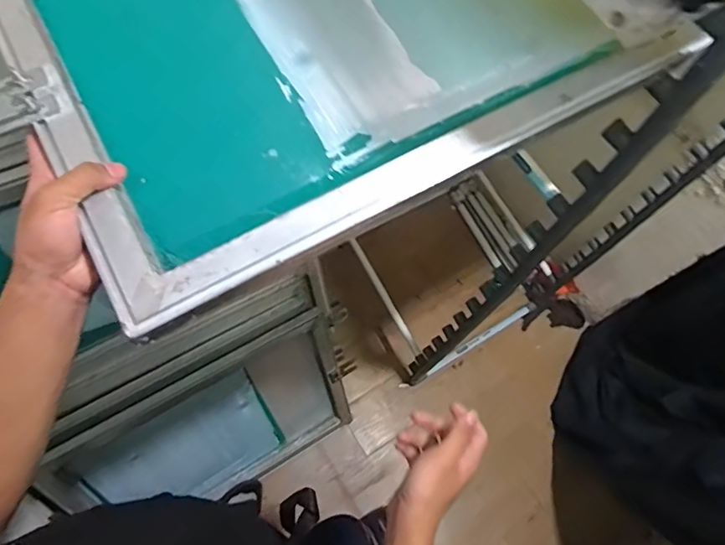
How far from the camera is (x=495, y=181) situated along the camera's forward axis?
1.752 metres

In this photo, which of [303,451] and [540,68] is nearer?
[540,68]

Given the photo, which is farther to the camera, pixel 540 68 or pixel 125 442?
pixel 125 442

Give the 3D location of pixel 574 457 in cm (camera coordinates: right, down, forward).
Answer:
(65.4, 56.9, 153.8)

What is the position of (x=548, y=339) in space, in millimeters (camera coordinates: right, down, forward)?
(624, 223, 1672)

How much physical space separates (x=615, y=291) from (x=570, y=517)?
684mm

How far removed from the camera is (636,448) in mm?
1405

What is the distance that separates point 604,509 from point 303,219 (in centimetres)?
140.8

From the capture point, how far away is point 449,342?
3.947 feet

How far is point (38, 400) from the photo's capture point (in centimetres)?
40.4

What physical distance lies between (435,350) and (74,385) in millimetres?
826

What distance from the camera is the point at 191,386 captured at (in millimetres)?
1108

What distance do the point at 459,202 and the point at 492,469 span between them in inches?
35.46

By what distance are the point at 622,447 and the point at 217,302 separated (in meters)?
1.445

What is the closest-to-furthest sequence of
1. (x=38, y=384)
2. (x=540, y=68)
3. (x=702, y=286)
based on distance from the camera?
(x=38, y=384)
(x=540, y=68)
(x=702, y=286)

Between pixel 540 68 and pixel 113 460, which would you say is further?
pixel 113 460

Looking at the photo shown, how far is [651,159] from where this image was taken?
3.876 feet

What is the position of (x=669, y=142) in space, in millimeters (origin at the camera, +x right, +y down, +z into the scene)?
(709, -299, 1153)

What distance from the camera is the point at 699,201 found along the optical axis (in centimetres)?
118.6

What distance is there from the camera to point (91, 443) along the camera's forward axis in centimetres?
102.5

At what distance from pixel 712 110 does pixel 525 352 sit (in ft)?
2.837

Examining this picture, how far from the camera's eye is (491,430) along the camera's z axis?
1.525 meters

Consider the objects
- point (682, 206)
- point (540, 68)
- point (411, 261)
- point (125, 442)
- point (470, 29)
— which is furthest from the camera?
point (411, 261)
